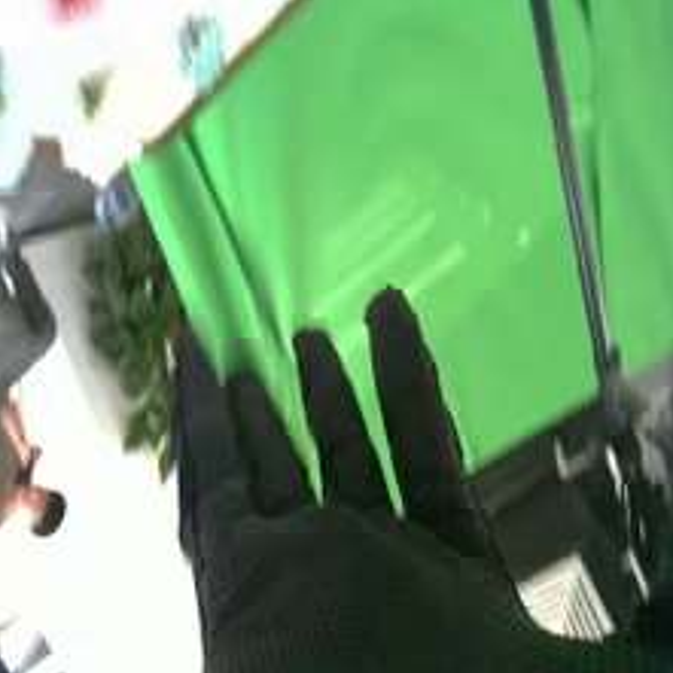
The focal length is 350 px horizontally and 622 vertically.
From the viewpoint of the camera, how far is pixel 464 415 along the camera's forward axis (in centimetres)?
145.9

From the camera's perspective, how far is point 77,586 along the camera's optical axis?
104.00 inches

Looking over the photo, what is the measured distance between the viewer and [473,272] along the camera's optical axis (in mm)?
1363

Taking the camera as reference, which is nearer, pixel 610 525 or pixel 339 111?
pixel 339 111

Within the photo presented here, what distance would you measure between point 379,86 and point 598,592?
7.206 ft

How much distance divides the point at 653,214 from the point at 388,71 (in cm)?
101.5

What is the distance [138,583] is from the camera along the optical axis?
9.022 feet

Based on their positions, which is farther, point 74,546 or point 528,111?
point 74,546

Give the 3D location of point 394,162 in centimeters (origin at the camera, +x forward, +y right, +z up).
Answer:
(129.6, 21.9, 37.0)

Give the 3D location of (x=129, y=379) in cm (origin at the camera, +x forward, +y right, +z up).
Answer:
(273.0, -163.9, -18.9)

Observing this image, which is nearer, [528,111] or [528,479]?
[528,111]

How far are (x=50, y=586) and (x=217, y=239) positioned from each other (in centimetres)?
240.7

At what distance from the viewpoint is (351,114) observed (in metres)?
1.266

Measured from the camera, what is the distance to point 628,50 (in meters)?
1.162

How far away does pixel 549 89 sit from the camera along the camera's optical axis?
448 mm

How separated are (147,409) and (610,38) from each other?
10.295 ft

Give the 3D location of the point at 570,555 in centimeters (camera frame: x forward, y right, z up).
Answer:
(223.6, 155.3, -81.6)

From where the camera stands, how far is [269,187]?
1356 mm

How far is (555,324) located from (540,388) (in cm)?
16.1

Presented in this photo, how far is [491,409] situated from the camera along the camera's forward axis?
57.08 inches

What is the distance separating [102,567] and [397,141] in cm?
283.6
